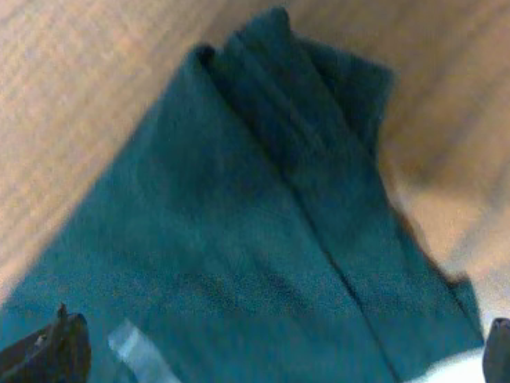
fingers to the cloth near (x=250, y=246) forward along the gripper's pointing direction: 65 mm
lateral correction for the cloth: Left
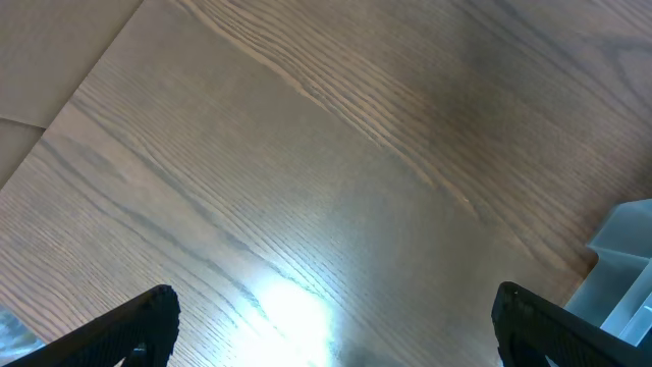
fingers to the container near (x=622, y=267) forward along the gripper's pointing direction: 191 mm
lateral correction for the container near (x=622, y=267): Right
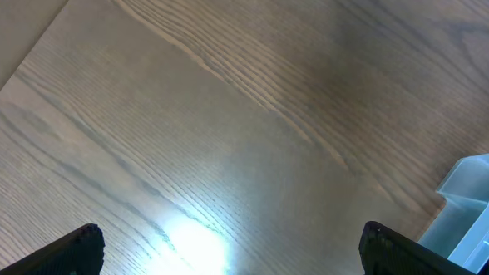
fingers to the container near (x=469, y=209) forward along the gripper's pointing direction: 185 mm
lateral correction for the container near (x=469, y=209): Right
